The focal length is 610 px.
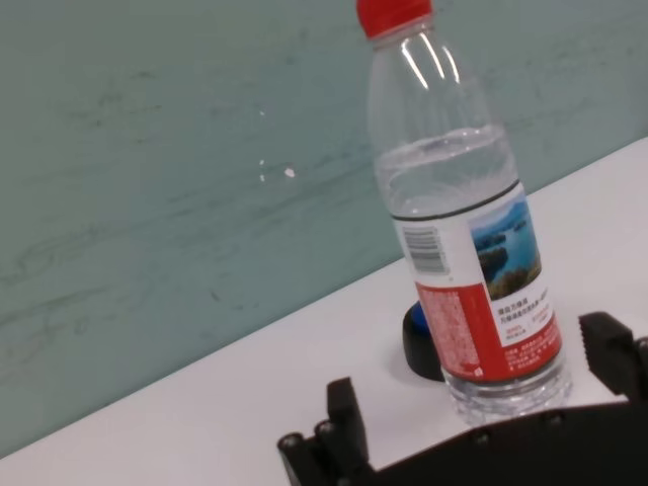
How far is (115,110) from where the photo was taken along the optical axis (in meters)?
0.49

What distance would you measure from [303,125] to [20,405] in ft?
1.10

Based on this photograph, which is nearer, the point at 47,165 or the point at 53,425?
the point at 47,165

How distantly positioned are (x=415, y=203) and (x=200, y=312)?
31.6 centimetres

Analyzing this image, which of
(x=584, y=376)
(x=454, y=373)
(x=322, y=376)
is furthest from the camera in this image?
(x=322, y=376)

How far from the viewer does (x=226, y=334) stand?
558 millimetres

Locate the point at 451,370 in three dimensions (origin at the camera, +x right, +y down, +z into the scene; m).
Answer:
(0.062, 0.060, 0.318)

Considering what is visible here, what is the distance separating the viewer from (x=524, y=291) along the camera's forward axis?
289 mm

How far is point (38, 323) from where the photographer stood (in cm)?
49.3

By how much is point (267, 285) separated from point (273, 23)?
9.10 inches

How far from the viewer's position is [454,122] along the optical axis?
271mm

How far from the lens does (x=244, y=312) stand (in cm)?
56.2

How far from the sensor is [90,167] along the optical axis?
19.22 inches

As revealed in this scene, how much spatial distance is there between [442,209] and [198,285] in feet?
1.04

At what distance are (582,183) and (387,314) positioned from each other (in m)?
0.29

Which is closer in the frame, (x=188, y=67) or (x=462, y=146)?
(x=462, y=146)

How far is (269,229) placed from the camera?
0.56 m

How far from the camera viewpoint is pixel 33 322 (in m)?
0.49

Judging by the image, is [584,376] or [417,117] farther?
[584,376]

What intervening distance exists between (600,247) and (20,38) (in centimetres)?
47.2

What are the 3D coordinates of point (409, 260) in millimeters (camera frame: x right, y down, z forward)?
(39, 3, 304)

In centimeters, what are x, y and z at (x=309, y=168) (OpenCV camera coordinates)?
(-2.1, -8.0, 56.6)

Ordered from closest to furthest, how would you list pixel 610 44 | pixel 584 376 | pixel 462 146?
1. pixel 462 146
2. pixel 584 376
3. pixel 610 44
